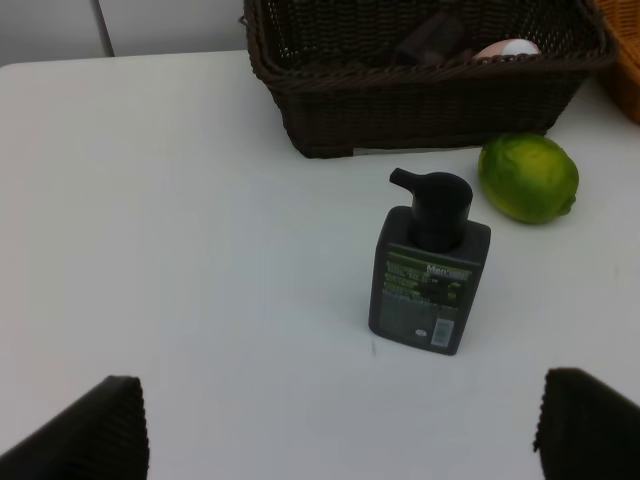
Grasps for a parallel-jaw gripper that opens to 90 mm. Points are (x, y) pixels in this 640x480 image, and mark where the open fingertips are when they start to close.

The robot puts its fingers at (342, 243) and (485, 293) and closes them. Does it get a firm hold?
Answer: No

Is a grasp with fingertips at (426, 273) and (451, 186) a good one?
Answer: Yes

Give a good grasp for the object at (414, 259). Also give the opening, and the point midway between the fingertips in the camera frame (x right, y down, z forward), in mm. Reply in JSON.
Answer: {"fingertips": [[354, 218], [494, 259]], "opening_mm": 82, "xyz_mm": [55, -3, 347]}

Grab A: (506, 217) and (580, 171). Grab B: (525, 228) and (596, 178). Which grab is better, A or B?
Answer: A

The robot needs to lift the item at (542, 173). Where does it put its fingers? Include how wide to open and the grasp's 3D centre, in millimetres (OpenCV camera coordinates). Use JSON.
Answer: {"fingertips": [[472, 171], [585, 192]], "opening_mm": 88, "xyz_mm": [161, -49, 486]}

